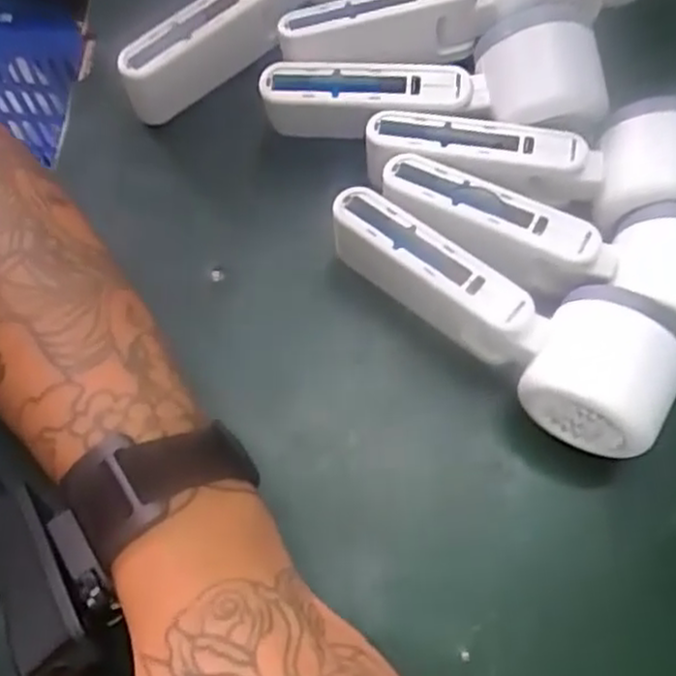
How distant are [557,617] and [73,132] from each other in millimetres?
332

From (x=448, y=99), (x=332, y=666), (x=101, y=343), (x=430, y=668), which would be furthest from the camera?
(x=448, y=99)

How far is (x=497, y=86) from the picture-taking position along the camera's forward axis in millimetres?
363

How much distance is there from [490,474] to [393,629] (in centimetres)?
7.9

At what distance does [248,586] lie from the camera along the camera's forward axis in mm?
240

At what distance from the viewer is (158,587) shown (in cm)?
23.6

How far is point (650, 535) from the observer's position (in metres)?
0.33

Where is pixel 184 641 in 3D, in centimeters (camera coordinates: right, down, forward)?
(-4.7, 9.2, 22.8)

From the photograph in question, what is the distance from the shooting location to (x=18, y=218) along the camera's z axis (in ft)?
0.96

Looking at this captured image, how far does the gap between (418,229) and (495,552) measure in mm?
145

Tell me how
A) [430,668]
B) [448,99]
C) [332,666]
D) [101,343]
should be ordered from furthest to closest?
[448,99]
[430,668]
[101,343]
[332,666]

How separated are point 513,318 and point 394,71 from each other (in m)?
0.14

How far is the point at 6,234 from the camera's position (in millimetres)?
289

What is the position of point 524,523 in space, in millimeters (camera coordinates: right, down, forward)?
(81, 81, 330)

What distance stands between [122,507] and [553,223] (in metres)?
0.22

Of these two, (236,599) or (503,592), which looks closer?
(236,599)

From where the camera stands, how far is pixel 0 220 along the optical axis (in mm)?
291

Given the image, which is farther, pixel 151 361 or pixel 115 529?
pixel 151 361

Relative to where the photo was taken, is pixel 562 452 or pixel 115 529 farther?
pixel 562 452

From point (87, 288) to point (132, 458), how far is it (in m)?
0.08

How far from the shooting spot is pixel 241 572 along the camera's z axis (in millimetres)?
241

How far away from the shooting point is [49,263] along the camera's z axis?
289 mm

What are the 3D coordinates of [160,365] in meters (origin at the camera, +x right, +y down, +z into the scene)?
(-0.067, 0.010, 0.284)
